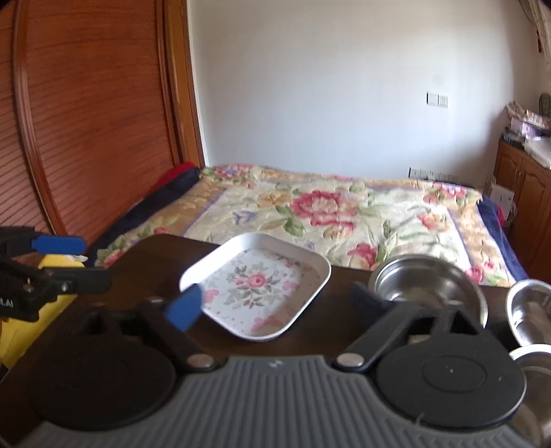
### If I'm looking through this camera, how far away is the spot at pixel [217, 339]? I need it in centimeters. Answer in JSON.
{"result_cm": 22.6}

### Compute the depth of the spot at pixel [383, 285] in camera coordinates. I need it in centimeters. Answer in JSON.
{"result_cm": 23.2}

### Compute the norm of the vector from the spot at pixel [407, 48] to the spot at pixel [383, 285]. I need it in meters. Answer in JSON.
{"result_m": 1.832}

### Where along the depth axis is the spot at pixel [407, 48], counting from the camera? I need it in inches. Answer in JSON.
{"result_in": 50.1}

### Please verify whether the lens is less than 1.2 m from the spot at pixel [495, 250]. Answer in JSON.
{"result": true}

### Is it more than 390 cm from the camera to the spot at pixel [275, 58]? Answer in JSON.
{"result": false}

